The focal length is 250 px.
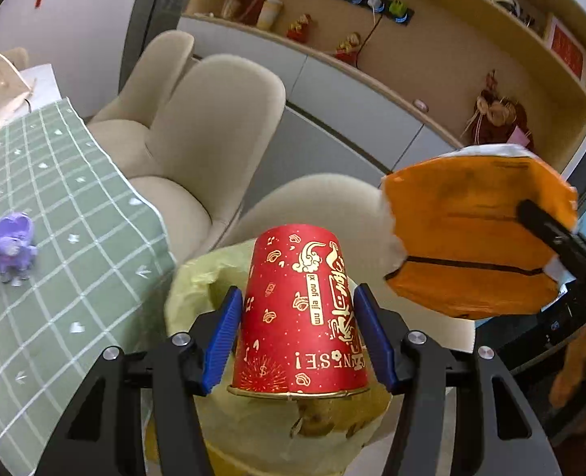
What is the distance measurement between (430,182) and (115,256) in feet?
0.980

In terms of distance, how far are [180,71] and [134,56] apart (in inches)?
41.72

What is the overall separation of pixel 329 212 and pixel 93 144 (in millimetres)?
410

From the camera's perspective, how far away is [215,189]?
0.681 m

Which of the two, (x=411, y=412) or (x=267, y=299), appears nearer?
(x=411, y=412)

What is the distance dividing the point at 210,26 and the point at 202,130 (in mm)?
627

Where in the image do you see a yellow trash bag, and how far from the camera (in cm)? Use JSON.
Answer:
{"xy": [258, 434], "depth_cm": 13.0}

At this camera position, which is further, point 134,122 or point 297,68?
point 134,122

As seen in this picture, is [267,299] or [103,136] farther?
[103,136]

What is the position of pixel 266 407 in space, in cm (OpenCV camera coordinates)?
(-1.8, 11.2, 13.6)

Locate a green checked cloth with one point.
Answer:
(57,232)

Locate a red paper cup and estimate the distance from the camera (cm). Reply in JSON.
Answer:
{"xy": [301, 309], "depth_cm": 9.9}

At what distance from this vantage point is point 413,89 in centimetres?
71.3

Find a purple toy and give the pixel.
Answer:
(12, 248)

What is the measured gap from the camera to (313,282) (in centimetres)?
10.7

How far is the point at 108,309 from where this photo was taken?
184 mm

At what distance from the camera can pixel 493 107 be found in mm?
536

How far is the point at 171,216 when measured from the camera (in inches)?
27.25

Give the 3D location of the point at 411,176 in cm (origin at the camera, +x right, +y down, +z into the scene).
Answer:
(7.9, -4.0, 14.8)

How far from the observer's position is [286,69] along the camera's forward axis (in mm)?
690

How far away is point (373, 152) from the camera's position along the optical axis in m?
0.680
